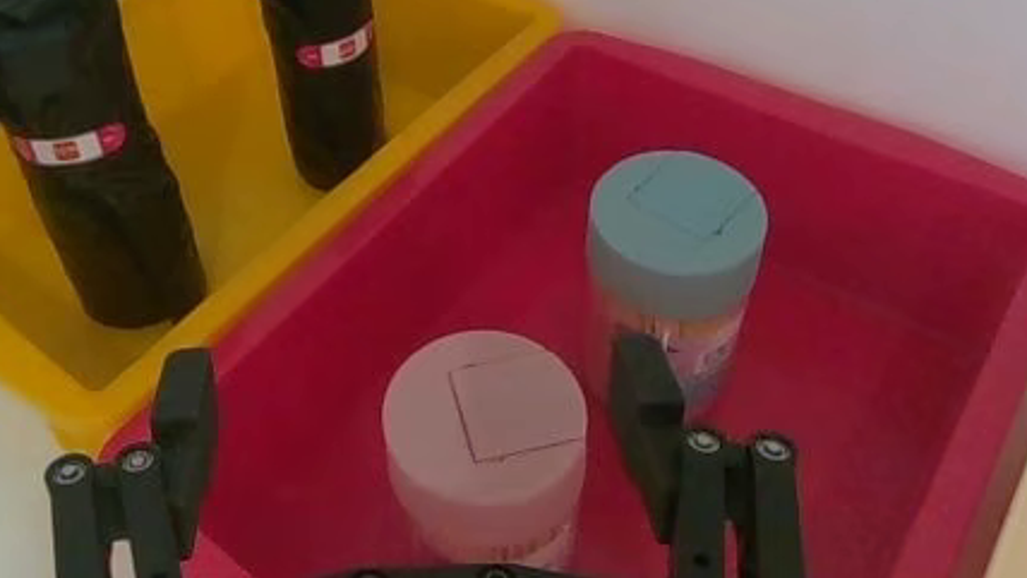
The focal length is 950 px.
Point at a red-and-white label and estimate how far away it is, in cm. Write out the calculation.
Pixel: (61, 149)
Edge pixels: (19, 154), (123, 140)
Size in pixels = √((123 - 19)² + (154 - 140)²) = 105 px
True size ≈ 3.3 cm
Depth = focal length · true size / size in pixels = 950 · 3.3 / 105 = 29.9 cm
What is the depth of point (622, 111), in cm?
35.8
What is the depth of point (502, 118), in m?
0.334
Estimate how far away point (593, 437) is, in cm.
30.7
